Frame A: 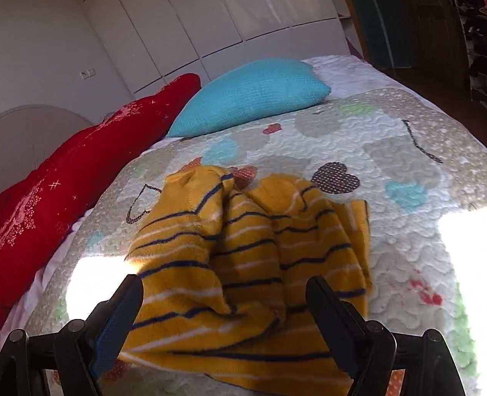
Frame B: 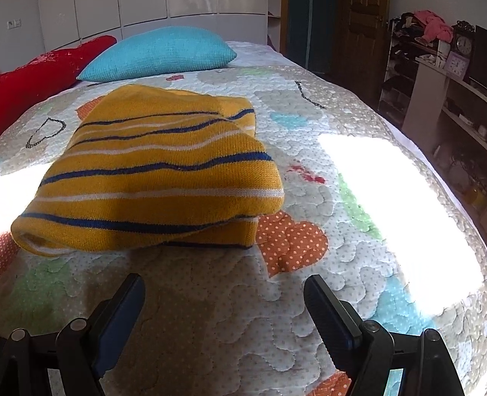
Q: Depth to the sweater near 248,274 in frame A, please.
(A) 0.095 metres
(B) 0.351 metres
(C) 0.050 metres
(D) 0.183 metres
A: (D) 0.183 metres
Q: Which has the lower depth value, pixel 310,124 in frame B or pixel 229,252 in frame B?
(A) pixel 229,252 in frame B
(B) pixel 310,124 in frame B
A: (A) pixel 229,252 in frame B
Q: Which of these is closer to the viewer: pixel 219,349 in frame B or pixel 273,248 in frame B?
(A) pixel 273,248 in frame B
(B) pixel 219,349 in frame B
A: (B) pixel 219,349 in frame B
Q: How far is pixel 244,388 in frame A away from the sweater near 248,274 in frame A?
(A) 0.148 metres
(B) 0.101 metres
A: (B) 0.101 metres
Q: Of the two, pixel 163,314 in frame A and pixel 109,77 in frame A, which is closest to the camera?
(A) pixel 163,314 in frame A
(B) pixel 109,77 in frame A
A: (A) pixel 163,314 in frame A
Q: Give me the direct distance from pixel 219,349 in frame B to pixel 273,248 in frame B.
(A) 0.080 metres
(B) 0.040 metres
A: (A) 0.080 metres
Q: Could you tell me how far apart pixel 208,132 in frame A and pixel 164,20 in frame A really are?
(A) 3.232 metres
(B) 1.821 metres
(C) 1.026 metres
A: (B) 1.821 metres
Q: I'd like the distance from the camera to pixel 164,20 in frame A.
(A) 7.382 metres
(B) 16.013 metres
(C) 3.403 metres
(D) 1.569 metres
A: (D) 1.569 metres
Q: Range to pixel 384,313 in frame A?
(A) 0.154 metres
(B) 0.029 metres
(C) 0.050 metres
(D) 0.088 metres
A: (A) 0.154 metres
